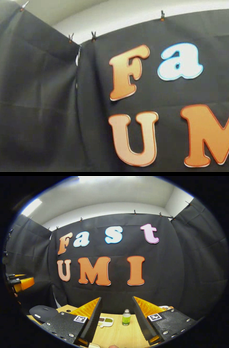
The estimated depth of the spot at pixel (168,105) from the camera is 75.7 cm.
Of the spot at pixel (97,72) and the spot at pixel (109,108), the more remote from the camera is the spot at pixel (97,72).
Judging by eye, the spot at pixel (156,48) is 95.3 cm from the camera.
The z-distance from the camera to the spot at pixel (183,99) is 71.7 cm.
The camera is separated from the spot at pixel (121,145) by 90.2 cm.
The distance separating the spot at pixel (121,145) and the spot at pixel (109,108) is roughly 25.6 cm.
The range from the camera to the spot at pixel (126,42) is 112.8 cm.
Going straight from the spot at pixel (156,48) to the spot at pixel (183,99) covers 40.7 cm.
